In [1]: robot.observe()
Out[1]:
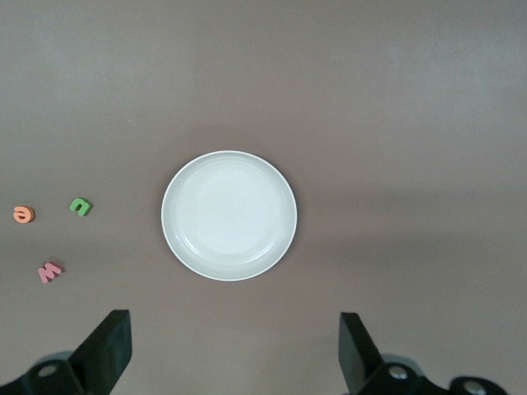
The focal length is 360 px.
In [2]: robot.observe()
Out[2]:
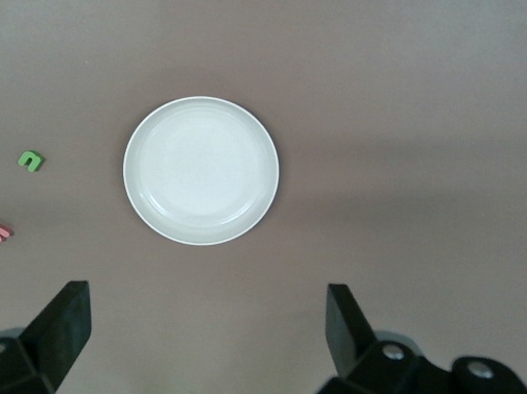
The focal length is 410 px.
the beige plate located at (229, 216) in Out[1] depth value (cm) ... 54.1
